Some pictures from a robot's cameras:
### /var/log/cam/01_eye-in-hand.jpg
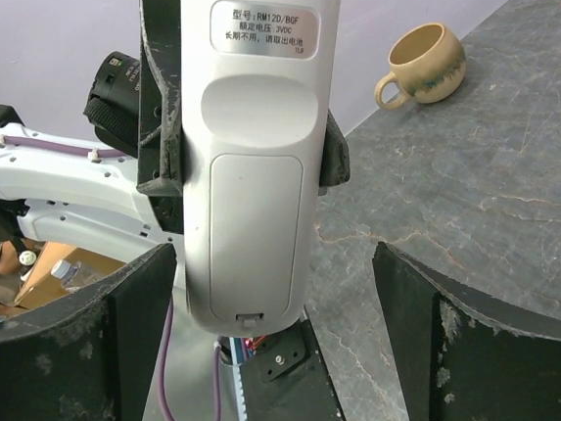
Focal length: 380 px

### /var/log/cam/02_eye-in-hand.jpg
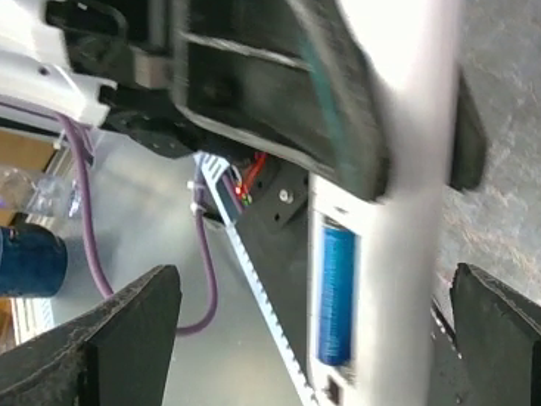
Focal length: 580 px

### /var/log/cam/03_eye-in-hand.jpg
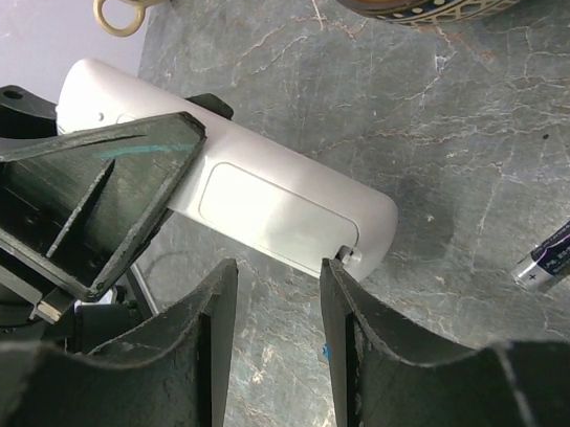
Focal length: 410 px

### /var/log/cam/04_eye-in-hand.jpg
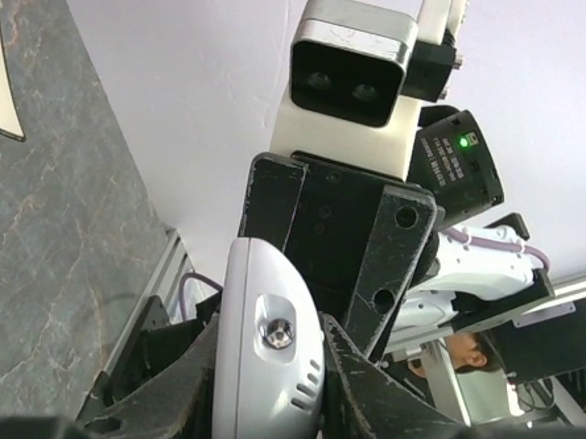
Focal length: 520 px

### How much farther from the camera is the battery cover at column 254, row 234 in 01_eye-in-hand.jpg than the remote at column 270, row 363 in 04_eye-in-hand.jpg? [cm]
3.9 centimeters

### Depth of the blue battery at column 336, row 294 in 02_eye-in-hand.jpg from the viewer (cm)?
15.6 centimeters

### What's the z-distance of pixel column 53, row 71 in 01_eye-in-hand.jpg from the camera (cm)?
53.6 centimeters

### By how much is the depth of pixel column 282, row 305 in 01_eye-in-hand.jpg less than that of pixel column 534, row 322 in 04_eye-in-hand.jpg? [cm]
86.6 centimeters

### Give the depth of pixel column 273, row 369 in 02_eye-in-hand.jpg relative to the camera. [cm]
44.6 centimeters

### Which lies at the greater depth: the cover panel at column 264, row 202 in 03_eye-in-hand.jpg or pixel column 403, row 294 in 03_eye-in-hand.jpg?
pixel column 403, row 294 in 03_eye-in-hand.jpg

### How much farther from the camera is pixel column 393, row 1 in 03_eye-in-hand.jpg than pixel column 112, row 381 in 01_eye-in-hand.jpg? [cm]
3.2 centimeters

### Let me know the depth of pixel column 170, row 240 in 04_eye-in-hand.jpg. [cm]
76.5 centimeters

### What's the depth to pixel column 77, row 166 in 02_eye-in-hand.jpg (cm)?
44.0 centimeters

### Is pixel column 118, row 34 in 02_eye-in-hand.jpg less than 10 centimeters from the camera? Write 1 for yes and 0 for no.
0

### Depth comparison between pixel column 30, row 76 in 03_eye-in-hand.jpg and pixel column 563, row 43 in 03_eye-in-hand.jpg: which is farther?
pixel column 30, row 76 in 03_eye-in-hand.jpg

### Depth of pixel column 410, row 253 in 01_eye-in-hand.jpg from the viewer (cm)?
44.6 centimeters

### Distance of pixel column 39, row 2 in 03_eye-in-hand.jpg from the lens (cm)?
53.0 centimeters

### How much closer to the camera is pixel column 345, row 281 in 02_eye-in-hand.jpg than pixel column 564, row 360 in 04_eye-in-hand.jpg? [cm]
80.9 centimeters

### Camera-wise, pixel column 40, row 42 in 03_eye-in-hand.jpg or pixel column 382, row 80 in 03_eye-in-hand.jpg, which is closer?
pixel column 382, row 80 in 03_eye-in-hand.jpg

